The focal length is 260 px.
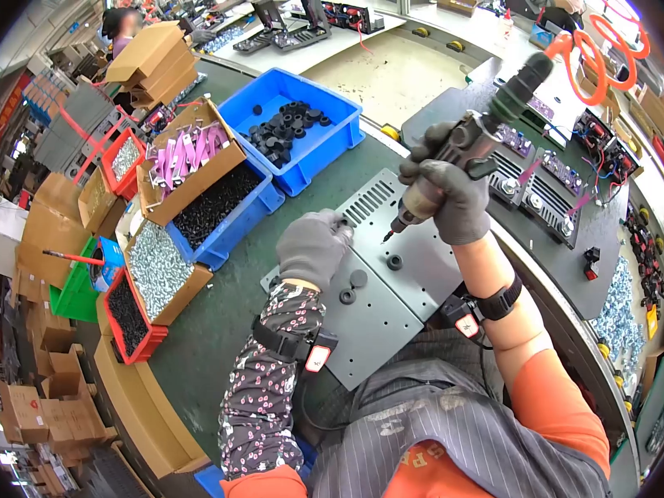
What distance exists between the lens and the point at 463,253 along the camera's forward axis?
25.5cm

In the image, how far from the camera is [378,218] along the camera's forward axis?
0.411 meters

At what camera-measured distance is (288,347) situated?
279 mm

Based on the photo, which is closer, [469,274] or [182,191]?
[469,274]

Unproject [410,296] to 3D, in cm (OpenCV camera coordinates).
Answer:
(11.8, 7.1, 36.6)

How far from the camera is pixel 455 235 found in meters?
0.240

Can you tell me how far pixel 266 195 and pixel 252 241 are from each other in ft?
0.298

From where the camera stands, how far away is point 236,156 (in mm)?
399

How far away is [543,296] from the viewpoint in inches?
14.17

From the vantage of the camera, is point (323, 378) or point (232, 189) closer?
point (323, 378)

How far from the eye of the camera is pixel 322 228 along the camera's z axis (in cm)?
32.3

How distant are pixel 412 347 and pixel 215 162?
1.798 ft

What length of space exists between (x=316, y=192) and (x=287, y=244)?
0.176m

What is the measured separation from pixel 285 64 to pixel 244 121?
30.2 cm

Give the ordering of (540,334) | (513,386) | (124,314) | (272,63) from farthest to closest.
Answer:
(272,63), (124,314), (540,334), (513,386)

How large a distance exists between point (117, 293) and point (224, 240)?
0.340m

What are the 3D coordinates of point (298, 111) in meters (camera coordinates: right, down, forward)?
(-0.074, -0.312, 0.516)

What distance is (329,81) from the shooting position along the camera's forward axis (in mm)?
688

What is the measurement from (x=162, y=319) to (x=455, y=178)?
52.4 cm

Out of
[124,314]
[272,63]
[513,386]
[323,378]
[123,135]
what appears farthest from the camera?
[272,63]

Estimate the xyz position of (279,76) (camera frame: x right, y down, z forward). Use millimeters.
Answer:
(-125, -419, 505)

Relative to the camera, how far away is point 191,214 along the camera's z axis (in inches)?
17.40

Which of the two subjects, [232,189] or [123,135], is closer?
[232,189]
